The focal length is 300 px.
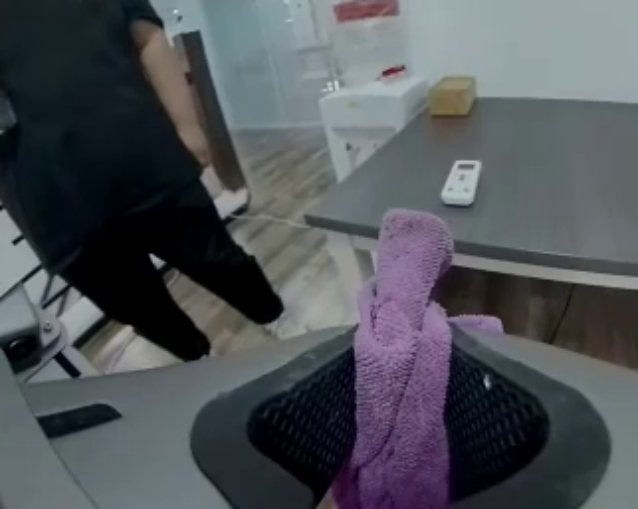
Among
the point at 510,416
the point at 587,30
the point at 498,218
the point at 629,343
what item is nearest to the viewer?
the point at 510,416

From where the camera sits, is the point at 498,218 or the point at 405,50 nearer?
the point at 498,218

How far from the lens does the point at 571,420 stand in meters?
0.047

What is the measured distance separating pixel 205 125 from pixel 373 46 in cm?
164.3

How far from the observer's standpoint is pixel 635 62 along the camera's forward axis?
0.427 metres

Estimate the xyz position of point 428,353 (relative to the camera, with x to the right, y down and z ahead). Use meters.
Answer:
(0.034, 0.034, 0.094)

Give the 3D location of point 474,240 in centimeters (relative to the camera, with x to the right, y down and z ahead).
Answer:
(19.4, -1.1, 34.5)

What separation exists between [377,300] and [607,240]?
0.362 metres

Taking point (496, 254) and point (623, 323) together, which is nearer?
point (496, 254)

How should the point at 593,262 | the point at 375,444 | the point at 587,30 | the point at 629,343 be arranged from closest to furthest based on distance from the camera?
the point at 375,444 < the point at 593,262 < the point at 587,30 < the point at 629,343

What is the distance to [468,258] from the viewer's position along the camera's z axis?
14.30 inches

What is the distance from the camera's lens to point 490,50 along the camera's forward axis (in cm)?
69.1

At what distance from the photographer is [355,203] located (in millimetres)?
484

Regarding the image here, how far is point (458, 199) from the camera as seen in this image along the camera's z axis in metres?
0.393

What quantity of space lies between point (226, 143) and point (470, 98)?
190.0 cm

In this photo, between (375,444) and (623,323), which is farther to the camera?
(623,323)

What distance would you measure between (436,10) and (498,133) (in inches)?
21.24

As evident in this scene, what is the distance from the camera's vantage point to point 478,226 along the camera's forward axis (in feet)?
1.181

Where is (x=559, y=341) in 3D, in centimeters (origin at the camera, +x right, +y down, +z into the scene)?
(82.5, 36.5, 86.4)

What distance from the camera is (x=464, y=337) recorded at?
9.1cm

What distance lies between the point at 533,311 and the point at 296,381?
1.243 m

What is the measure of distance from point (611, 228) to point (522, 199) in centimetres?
13.7

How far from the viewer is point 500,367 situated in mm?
71
